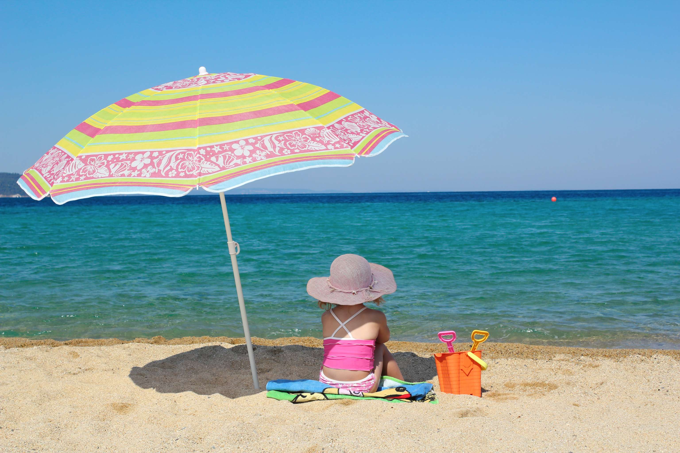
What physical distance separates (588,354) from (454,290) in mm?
3135

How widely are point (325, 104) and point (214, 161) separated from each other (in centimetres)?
95

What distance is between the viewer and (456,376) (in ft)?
11.1

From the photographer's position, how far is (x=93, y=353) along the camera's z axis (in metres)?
4.52

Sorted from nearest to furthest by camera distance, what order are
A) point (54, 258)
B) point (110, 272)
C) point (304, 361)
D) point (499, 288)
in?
point (304, 361)
point (499, 288)
point (110, 272)
point (54, 258)

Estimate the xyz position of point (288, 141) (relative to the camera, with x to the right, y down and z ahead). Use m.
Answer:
(-0.28, -0.47, 2.68)

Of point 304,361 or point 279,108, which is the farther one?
point 304,361

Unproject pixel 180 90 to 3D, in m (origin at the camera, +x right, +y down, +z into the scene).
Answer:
(-1.02, -0.87, 3.13)

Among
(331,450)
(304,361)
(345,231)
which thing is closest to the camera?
(331,450)

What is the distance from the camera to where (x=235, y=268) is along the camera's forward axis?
331 centimetres

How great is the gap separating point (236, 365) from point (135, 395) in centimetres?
99

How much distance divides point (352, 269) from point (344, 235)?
43.3 feet

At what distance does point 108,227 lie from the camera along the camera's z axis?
20.1m

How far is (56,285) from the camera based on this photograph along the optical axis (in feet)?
26.5

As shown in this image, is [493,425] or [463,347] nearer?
[493,425]

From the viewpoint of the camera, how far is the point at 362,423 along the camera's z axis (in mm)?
2732

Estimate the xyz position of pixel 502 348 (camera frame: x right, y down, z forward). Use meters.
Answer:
(1.61, 1.21, 4.84)

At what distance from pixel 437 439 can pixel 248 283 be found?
6.16 m

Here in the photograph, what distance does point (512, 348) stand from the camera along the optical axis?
4.80 m

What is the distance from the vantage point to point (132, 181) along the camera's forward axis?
2592mm

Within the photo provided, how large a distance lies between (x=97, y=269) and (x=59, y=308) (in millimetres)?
3017

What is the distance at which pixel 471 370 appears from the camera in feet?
11.0
